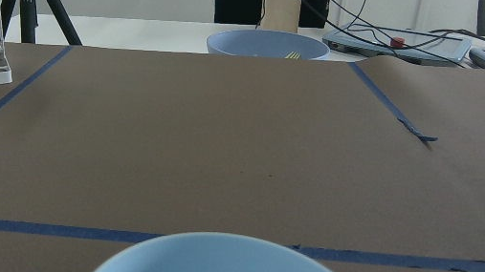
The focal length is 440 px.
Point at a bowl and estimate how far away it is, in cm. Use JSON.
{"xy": [250, 42], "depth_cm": 80.4}
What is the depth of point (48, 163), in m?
0.344
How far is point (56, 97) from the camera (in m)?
0.469
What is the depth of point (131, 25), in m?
1.251
